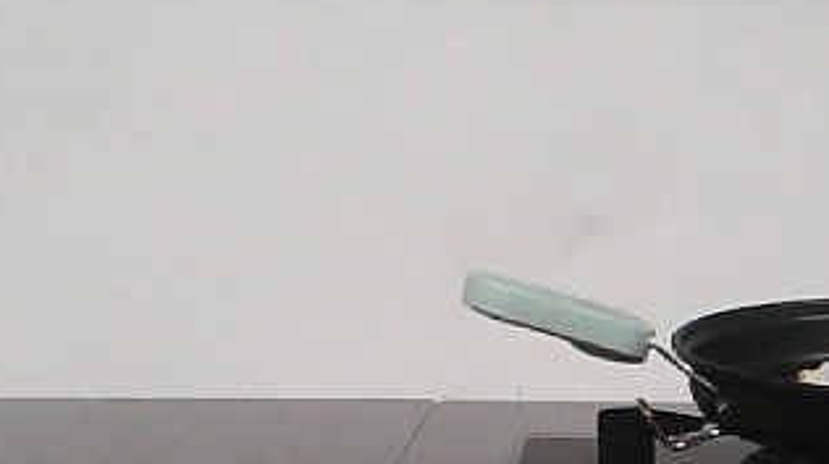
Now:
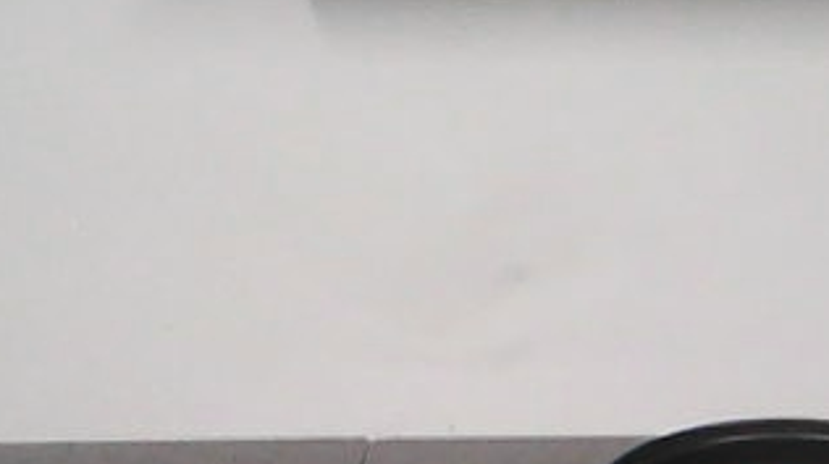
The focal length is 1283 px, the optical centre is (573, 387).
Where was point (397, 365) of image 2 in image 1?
[466, 321]
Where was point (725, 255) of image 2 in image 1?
[805, 207]
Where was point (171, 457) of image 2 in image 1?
[232, 407]
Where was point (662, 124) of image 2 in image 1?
[742, 68]
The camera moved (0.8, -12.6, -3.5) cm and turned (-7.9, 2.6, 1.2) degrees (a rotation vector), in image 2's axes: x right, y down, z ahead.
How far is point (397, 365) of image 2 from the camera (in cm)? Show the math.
Same point in image 1: (466, 321)
Lens distortion: small
Corrected for the turn = (466, 321) rotated by (7.9, -2.6, -1.2) degrees = (401, 143)
Parallax in y = 143 - 365 = -222 px
Pixels from centre = 143 - 387 = -244 px
Depth = (focal length * move down - pixels from centre * move ahead) / parallax = (1283 * (-12.6) - (-244) * (-3.5)) / (-222) = (-16165.8 - 854) / (-222) = -17019.8 / (-222) = 76.7 cm
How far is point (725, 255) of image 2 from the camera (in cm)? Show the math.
Same point in image 1: (805, 207)
Lens distortion: small
Corrected for the turn = (805, 207) rotated by (7.9, -2.6, -1.2) degrees = (745, 19)
Parallax in y = 19 - 255 = -236 px
Pixels from centre = 19 - 387 = -368 px
Depth = (focal length * move down - pixels from centre * move ahead) / parallax = (1283 * (-12.6) - (-368) * (-3.5)) / (-236) = (-16165.8 - 1288) / (-236) = -17453.8 / (-236) = 74.0 cm
